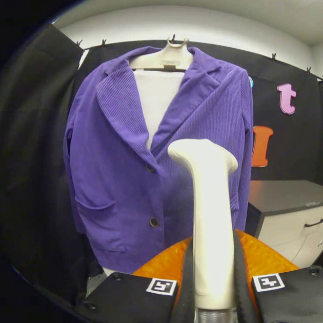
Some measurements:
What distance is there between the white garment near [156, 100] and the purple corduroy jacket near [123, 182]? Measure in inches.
7.9 inches.

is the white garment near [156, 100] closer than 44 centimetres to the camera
Yes.

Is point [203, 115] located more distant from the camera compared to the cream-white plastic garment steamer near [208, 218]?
Yes.

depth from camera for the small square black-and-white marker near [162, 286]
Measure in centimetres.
6.0 centimetres.

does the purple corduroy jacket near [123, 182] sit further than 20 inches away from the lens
No.

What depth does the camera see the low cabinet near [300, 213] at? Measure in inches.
14.3 inches.

